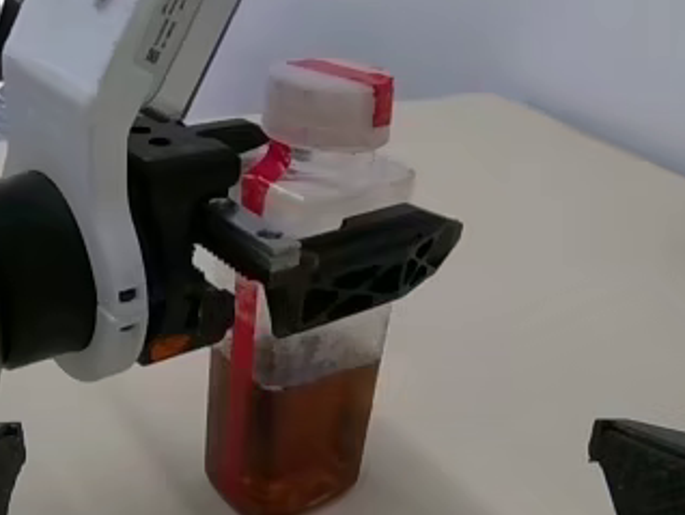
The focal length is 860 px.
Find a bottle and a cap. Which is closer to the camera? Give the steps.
Bottle: pixel (289, 401), depth ≈ 28.8 cm
Cap: pixel (328, 104), depth ≈ 24.1 cm
Depths: 24.1 < 28.8
Closer to the camera: cap
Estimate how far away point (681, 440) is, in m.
0.091
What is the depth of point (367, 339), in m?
0.294
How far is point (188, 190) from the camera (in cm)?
21.1
